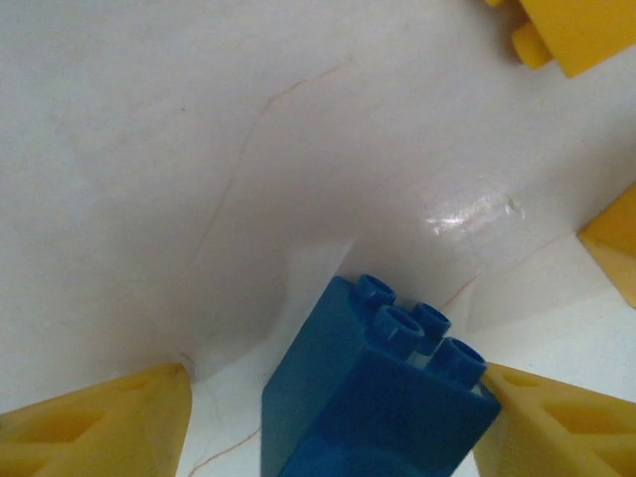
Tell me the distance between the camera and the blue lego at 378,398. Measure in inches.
about 2.7 inches
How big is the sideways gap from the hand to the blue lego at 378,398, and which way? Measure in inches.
right: 0.4 inches
